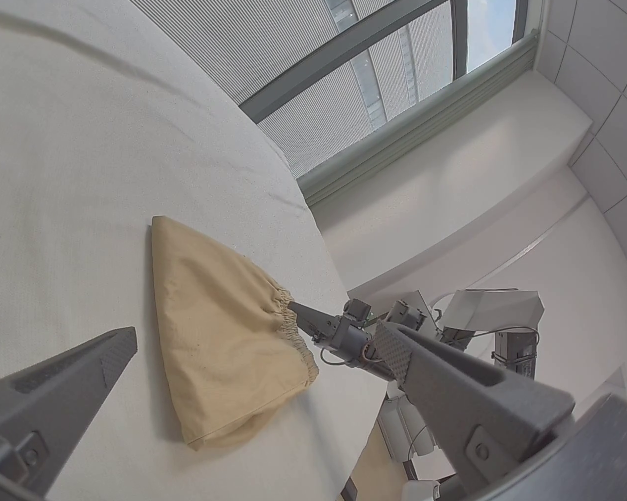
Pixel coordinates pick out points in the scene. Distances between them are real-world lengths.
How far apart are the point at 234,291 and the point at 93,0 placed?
0.750 m

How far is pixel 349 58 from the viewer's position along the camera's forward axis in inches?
46.81

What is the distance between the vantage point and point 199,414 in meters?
0.191

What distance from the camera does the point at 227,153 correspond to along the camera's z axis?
0.654 metres

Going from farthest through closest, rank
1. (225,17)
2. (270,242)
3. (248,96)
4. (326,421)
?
(248,96) > (225,17) > (270,242) > (326,421)

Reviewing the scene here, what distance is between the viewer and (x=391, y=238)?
2.107m

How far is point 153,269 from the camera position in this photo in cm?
24.4

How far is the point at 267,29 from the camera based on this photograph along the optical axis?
0.966 metres

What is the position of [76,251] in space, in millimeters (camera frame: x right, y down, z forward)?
(-210, 11, 171)

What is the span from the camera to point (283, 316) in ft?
1.301

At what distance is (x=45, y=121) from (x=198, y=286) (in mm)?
264

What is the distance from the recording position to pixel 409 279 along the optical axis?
2598 millimetres

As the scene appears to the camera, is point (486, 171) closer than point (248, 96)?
No

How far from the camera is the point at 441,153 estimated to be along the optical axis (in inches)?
79.85

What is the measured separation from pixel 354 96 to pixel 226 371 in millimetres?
1724

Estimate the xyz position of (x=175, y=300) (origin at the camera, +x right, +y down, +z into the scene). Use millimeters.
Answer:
(-136, 55, 237)

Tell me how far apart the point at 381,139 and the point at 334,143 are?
35.2 cm

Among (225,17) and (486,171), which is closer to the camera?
(225,17)

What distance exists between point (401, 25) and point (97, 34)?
1.521 metres

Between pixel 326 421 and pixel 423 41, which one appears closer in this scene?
pixel 326 421

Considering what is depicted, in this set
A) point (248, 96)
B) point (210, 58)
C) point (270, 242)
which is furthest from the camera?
point (248, 96)

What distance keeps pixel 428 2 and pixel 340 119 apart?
3.074ft

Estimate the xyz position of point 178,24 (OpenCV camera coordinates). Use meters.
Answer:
(-0.545, -0.982, 0.740)
